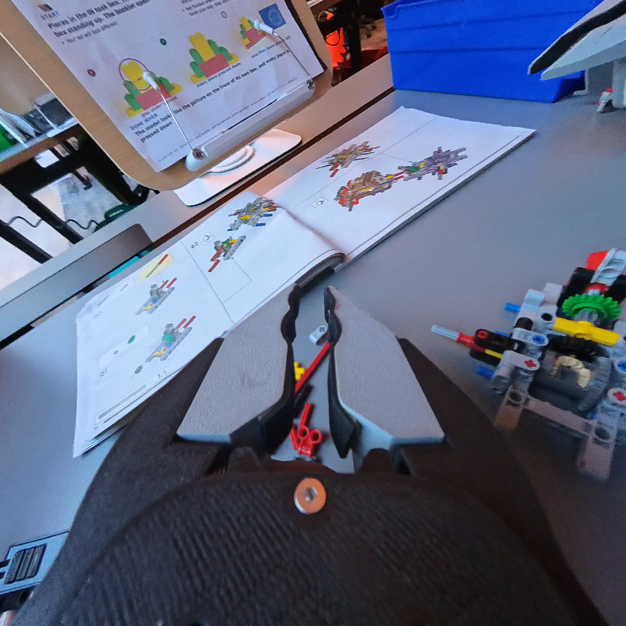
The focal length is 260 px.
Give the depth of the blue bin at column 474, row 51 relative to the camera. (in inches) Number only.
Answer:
13.2
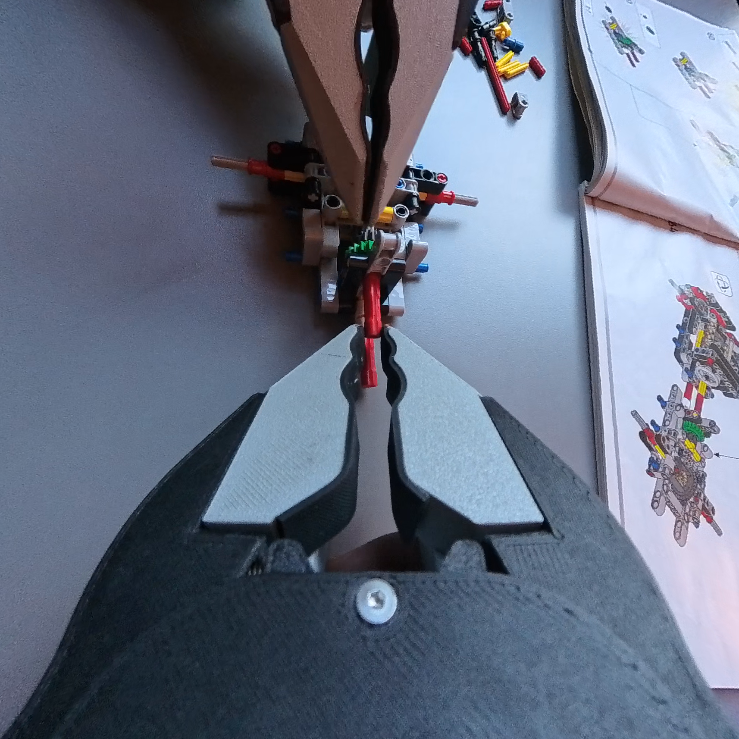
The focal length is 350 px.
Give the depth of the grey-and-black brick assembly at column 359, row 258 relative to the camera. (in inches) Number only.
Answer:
5.5
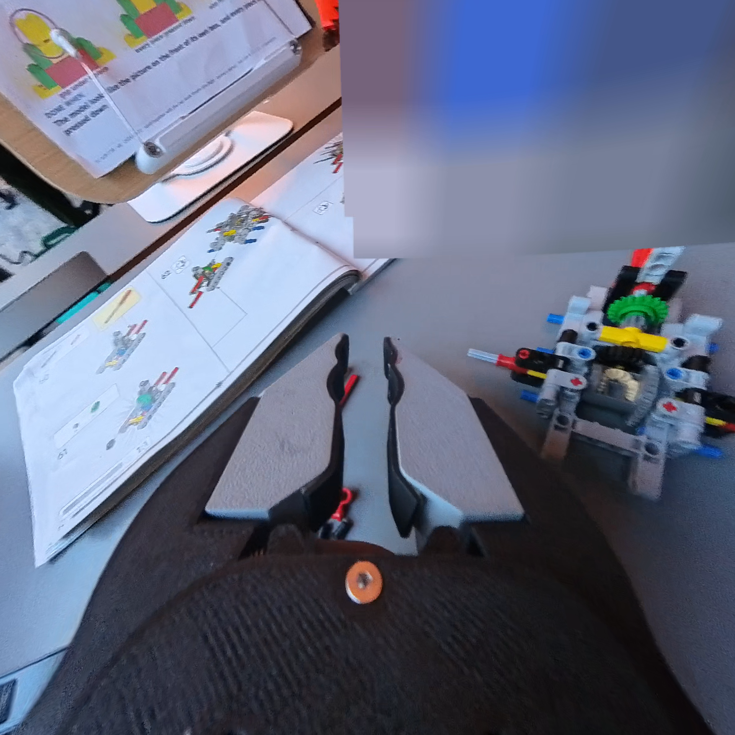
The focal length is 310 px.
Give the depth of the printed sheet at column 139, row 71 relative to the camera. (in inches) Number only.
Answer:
10.6
